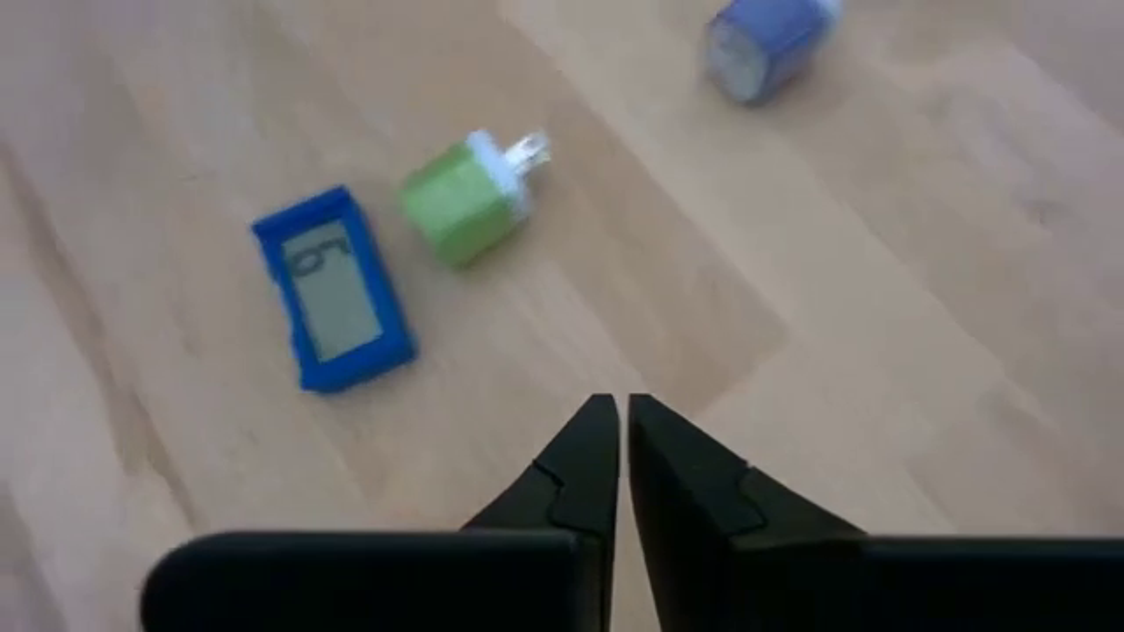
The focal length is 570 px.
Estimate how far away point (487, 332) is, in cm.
19.2
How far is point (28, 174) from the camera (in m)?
0.216
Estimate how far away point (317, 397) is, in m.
0.189
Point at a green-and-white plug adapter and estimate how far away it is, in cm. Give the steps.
Position in the image: (466, 195)
Endpoints: (422, 231), (548, 142)
Apparent span = sqrt((548 - 422)^2 + (231 - 142)^2) = 154 px
True span ≈ 5.1 cm
Distance = focal length * true span / apparent span = 570 * 5.1 / 154 = 18.9 cm
